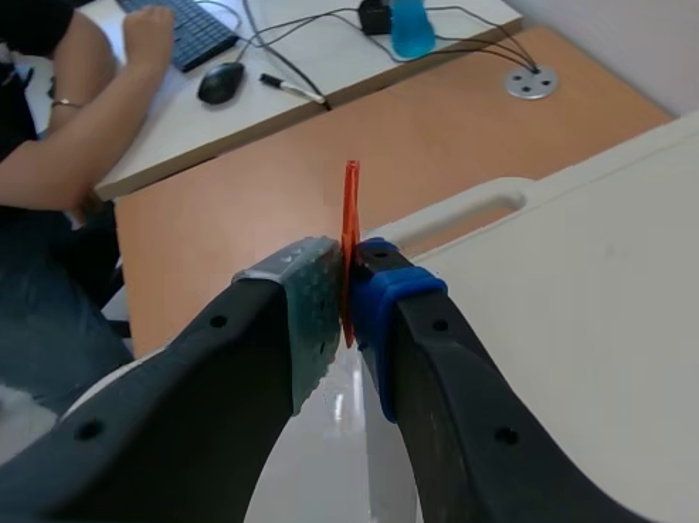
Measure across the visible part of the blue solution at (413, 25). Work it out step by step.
Physical span ≈ 5.8 cm
Edges: (392, 25), (430, 25)
Span in the image = 430 - 392 = 38 px
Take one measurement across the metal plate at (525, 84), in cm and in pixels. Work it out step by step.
Physical span ≈ 7.2 cm
Edges: (505, 85), (557, 82)
Span in the image = √((557 - 505)² + (85 - 82)²) = 52 px
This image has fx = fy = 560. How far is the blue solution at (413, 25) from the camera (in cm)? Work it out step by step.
Distance = focal length · physical span / span in the image = 560 · 5.8 / 38 = 85.5 cm
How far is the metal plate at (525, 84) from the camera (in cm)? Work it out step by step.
Distance = focal length · physical span / span in the image = 560 · 7.2 / 52 = 77.5 cm
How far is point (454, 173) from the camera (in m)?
0.699
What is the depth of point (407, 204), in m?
0.681
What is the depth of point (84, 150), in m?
0.766
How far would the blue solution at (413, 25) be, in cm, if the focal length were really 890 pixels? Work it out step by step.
Distance = focal length · physical span / span in the image = 890 · 5.8 / 38 = 135.8 cm
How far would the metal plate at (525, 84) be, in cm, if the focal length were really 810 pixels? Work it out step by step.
Distance = focal length · physical span / span in the image = 810 · 7.2 / 52 = 112.2 cm
